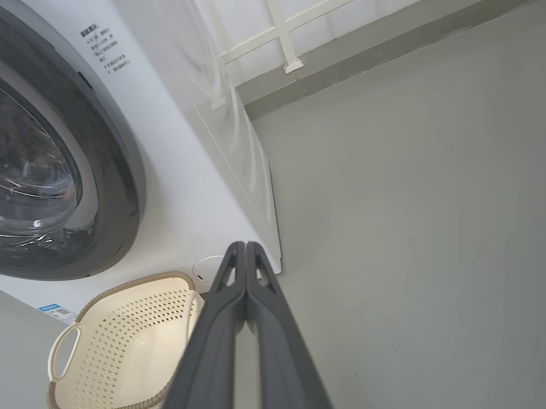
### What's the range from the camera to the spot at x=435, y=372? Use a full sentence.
The distance from the camera to the spot at x=435, y=372 is 35.8 cm.

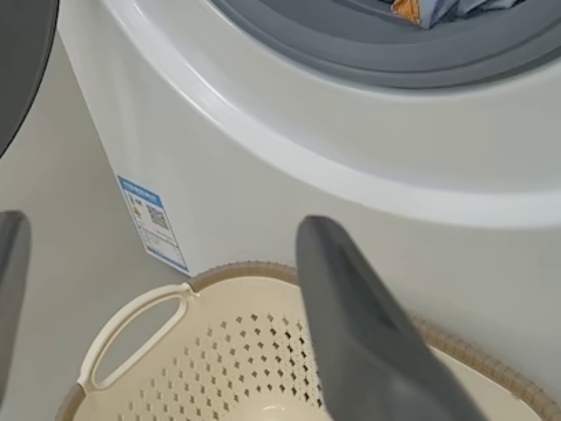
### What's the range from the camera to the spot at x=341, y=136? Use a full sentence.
The distance from the camera to the spot at x=341, y=136 is 43.4 cm.

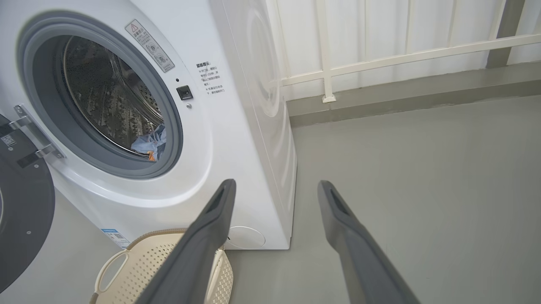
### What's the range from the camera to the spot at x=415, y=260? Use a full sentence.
The distance from the camera to the spot at x=415, y=260 is 43.3 cm.

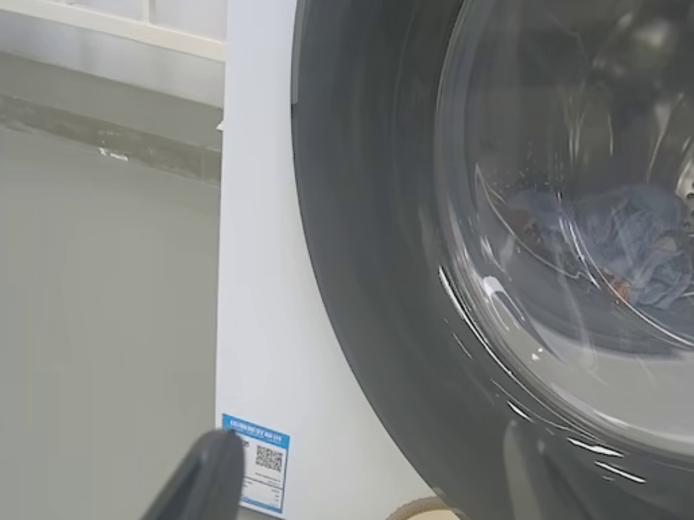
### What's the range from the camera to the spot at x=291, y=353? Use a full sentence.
The distance from the camera to the spot at x=291, y=353 is 53.3 cm.

